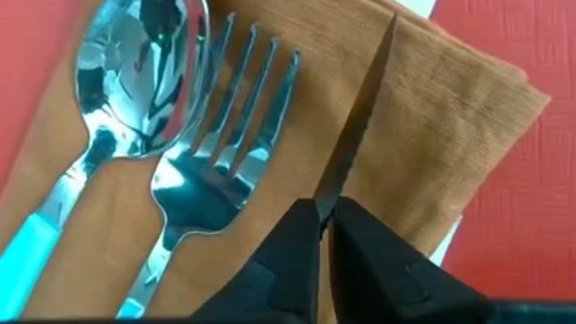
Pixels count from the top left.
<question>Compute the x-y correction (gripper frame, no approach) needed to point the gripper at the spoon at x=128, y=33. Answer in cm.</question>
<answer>5.0 centimetres to the left, 3.7 centimetres up</answer>
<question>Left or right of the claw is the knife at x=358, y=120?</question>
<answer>Right</answer>
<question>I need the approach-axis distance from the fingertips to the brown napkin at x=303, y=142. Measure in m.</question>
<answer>Around 0.021 metres</answer>
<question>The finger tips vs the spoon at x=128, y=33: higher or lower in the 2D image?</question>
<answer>Lower</answer>
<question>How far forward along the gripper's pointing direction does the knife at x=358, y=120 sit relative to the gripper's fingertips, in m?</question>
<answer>Around 0.016 metres</answer>
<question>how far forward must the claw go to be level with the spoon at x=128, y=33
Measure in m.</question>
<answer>Around 0.033 metres</answer>
